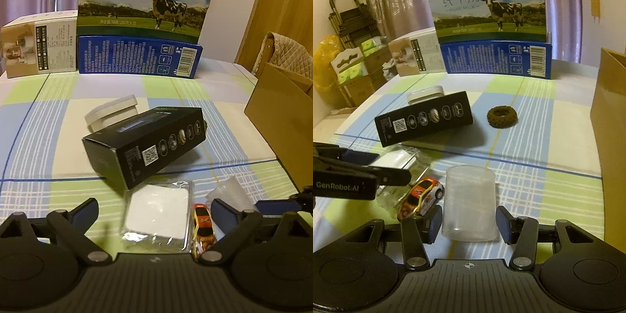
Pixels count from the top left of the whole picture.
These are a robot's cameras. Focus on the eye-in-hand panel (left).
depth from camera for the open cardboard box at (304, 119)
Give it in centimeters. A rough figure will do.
around 24 centimeters
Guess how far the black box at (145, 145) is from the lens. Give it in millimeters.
around 187 millimeters
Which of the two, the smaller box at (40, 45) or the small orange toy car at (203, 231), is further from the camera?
the smaller box
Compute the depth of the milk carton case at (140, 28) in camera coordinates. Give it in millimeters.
around 341 millimeters
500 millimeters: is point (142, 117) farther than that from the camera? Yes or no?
no
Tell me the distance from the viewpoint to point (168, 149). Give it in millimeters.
around 206 millimeters
